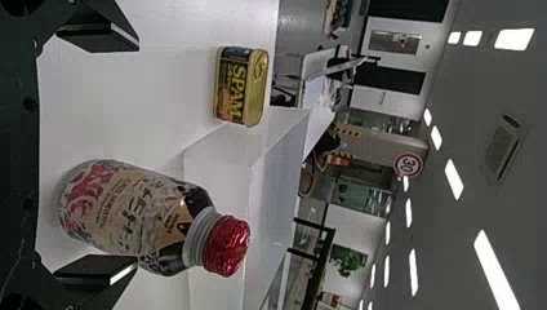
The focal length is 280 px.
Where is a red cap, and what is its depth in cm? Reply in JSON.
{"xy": [226, 246], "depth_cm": 17.5}
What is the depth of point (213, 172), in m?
0.319
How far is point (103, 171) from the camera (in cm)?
20.1
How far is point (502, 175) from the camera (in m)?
3.543
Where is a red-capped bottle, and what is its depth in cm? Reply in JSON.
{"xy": [141, 215], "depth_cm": 17.6}
